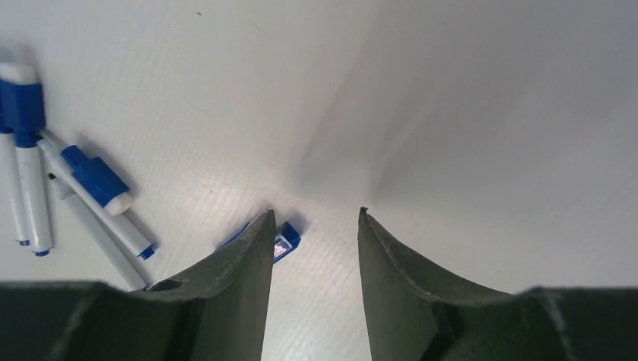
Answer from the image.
Checking: how far is pixel column 410, row 230 from pixel column 317, row 252?
A) 29 mm
B) 17 mm
C) 49 mm
C
Could you work out the distance between pixel column 171, row 254 and pixel column 54, row 150?
A) 8 mm
B) 82 mm
C) 38 mm
D) 17 mm
B
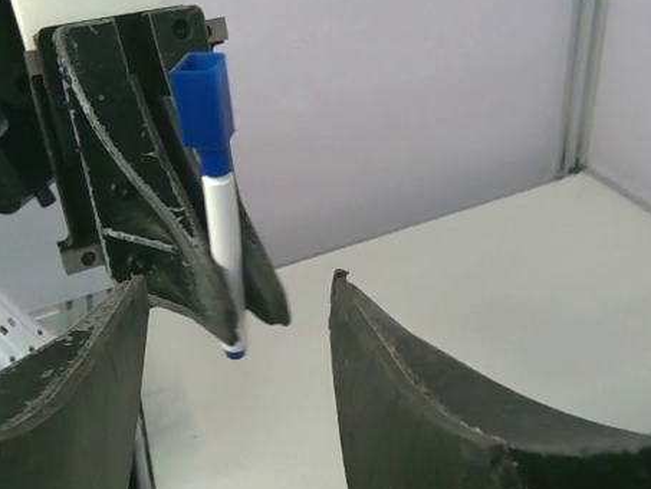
Checking: how far is pixel column 339, row 266 from pixel column 84, row 445?
A) 775 mm
B) 3605 mm
C) 1671 mm
A
Could you work out the distance between pixel column 122, row 209 and pixel column 397, row 406?
A) 159 mm
B) 264 mm
C) 438 mm
A
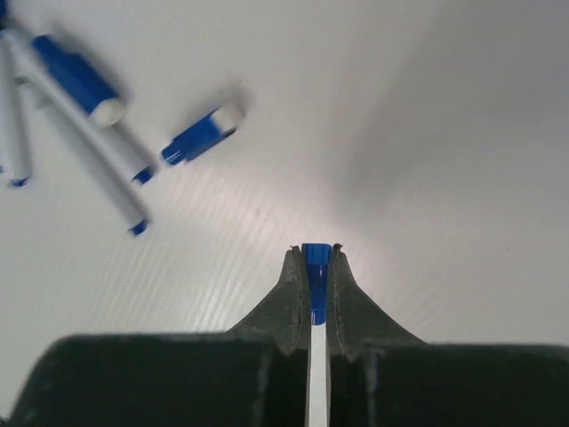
Checking: how far is pixel column 526, row 95 from pixel column 335, row 261?
A) 97 mm
B) 48 mm
C) 23 mm
D) 198 mm
A
Could you work out the distance between pixel column 479, row 184 and pixel column 227, row 314?
A) 69 mm
B) 151 mm
C) 32 mm
D) 14 mm
B
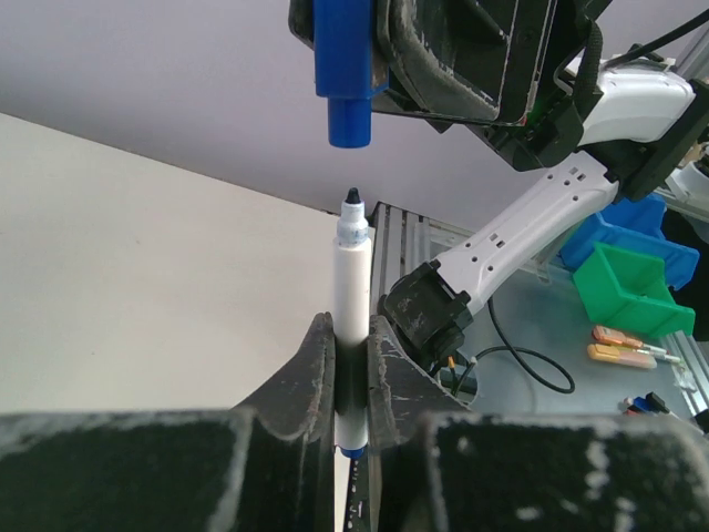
Checking: how far is pixel column 185, row 87 from pixel column 513, row 336?
A) 1152 mm
B) 604 mm
B
Could you work out the distance between pixel column 167, row 32 and pixel column 637, row 208?
A) 496 mm
B) 162 mm
C) 283 mm
D) 869 mm
D
